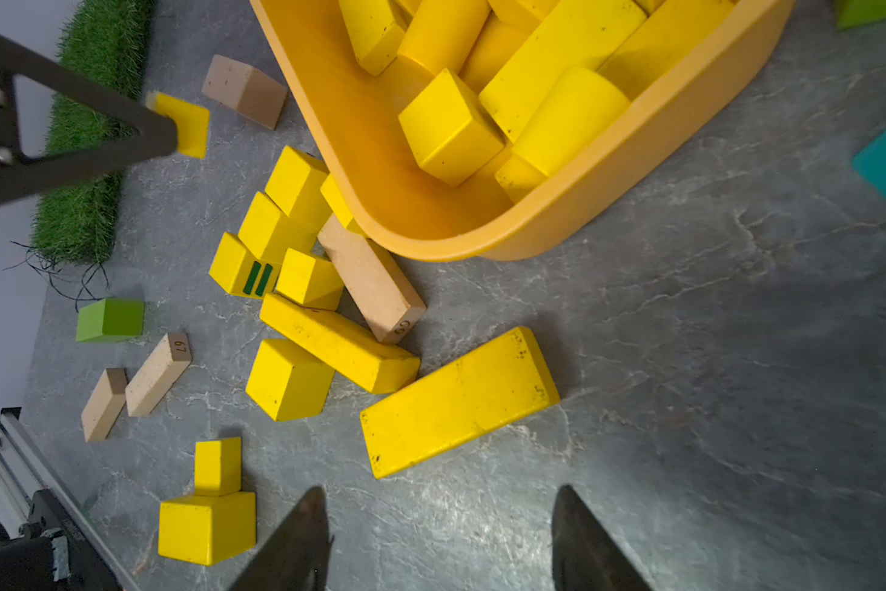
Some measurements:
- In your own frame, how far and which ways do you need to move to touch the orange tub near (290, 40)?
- 2.7 inches left, 3.8 inches up, 6.0 inches forward.
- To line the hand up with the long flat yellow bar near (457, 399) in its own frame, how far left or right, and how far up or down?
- 0.3 inches right, 1.1 inches down.
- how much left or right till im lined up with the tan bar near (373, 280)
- 1.2 inches left.
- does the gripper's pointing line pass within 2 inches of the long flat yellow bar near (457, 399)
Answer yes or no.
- Yes.
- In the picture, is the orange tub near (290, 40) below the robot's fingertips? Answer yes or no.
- No.
